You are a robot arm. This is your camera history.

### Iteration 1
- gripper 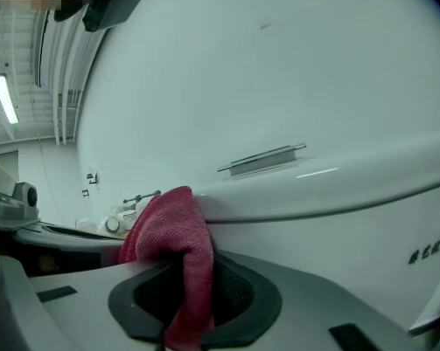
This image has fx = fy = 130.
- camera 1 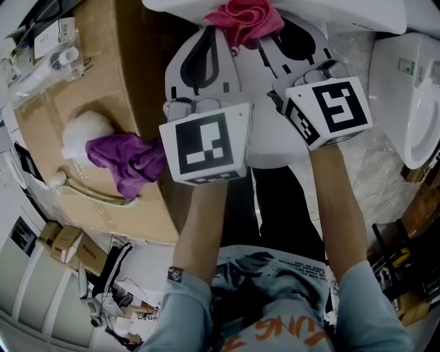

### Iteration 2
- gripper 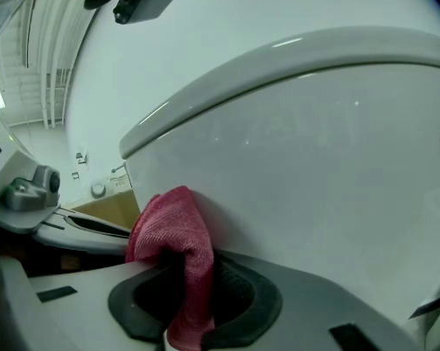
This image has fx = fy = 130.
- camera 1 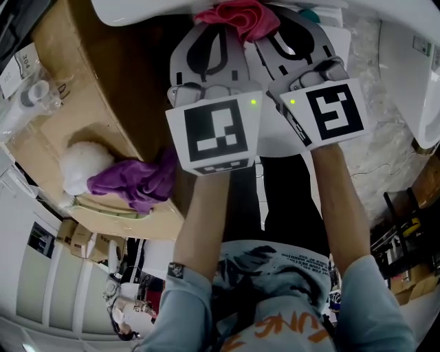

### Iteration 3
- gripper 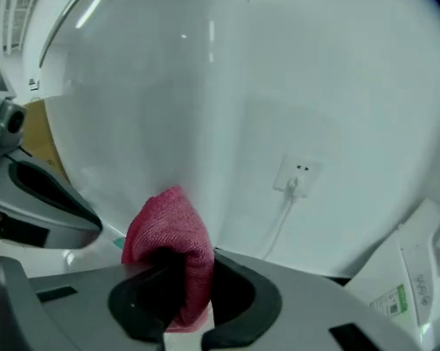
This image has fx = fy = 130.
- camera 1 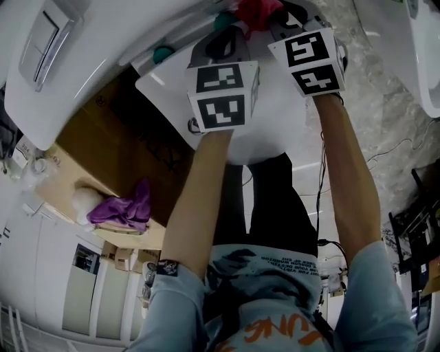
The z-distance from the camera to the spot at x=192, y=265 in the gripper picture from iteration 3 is 79 mm.
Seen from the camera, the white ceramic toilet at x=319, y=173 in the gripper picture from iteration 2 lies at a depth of 61 mm.
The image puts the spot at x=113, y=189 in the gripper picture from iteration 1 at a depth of 776 mm.
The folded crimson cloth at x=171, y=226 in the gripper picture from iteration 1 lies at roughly 81 mm from the camera.
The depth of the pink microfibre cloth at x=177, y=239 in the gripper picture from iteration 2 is 78 mm.
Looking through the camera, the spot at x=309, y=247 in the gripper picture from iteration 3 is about 338 mm away.
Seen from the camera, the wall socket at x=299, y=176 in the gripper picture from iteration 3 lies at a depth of 268 mm.
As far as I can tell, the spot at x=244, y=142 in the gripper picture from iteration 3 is 266 mm from the camera.
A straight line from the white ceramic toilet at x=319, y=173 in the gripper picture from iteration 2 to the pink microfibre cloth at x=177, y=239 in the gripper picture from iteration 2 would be 92 mm long.
